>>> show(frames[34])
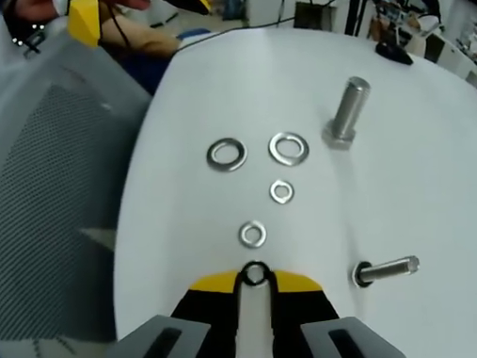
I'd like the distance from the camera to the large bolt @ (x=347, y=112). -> 5.4 inches.
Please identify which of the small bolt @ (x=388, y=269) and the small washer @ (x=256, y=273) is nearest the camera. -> The small bolt.
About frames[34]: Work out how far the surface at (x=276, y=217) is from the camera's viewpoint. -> 5.6 inches.
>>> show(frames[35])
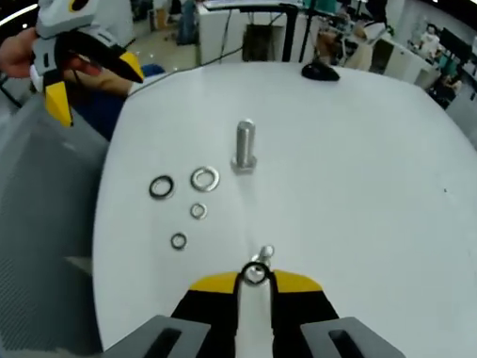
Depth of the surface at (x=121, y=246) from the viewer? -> 7.5 inches.
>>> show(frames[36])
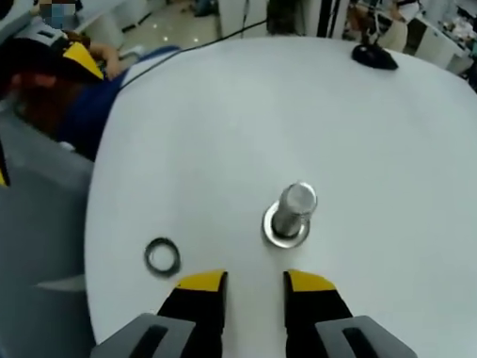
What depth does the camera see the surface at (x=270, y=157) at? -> 7.3 inches.
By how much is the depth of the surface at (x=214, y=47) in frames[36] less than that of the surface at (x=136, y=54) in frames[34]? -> 7.1 inches.
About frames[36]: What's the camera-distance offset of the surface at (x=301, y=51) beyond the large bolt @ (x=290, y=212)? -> 7.3 inches.
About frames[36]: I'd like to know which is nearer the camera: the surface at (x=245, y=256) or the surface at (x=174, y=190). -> The surface at (x=245, y=256).
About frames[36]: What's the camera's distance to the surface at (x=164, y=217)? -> 6.6 inches.
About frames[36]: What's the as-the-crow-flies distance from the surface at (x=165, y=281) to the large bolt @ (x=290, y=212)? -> 4.6 inches.
